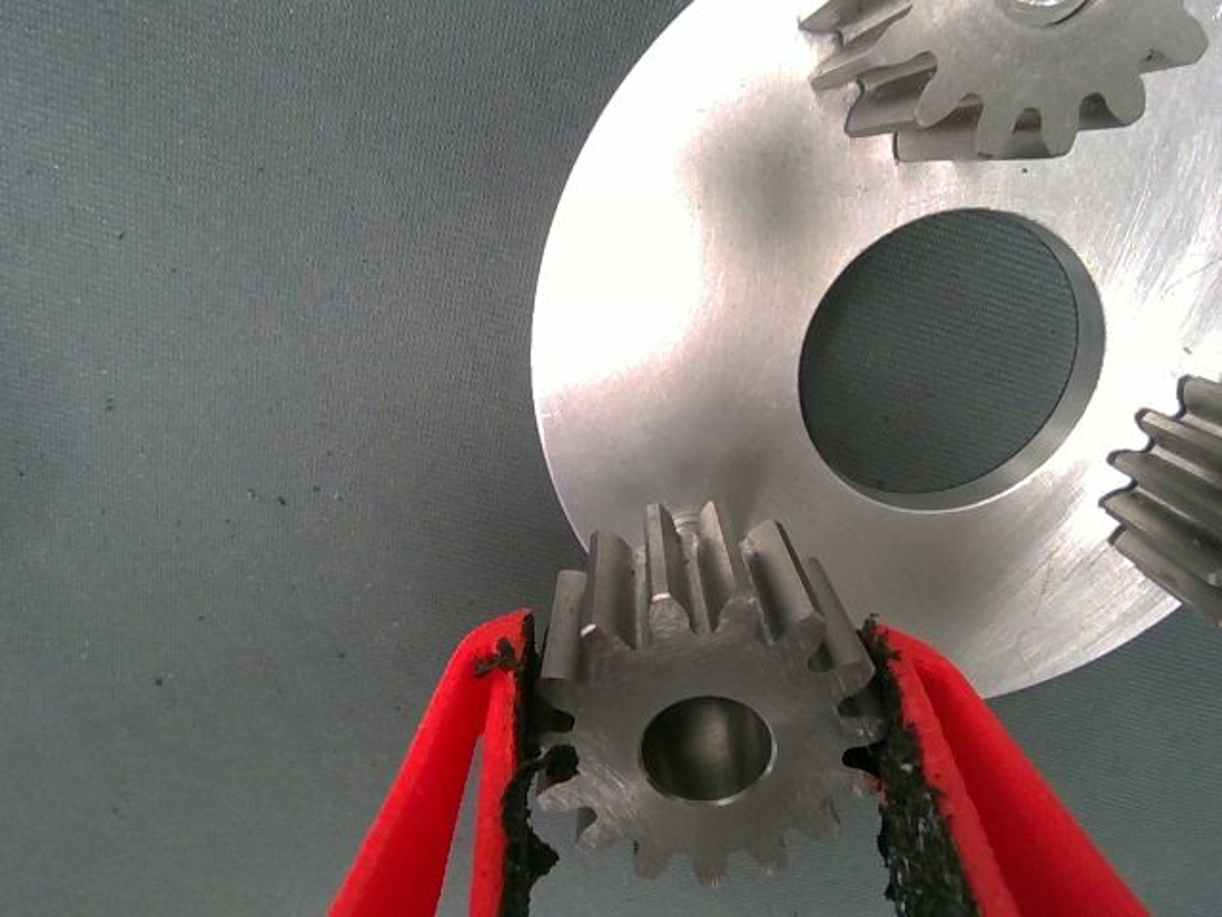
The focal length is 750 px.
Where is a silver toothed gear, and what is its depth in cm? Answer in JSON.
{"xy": [705, 734], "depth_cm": 8.9}
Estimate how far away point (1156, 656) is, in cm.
15.5
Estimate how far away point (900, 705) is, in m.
0.077
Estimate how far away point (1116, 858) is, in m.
0.177
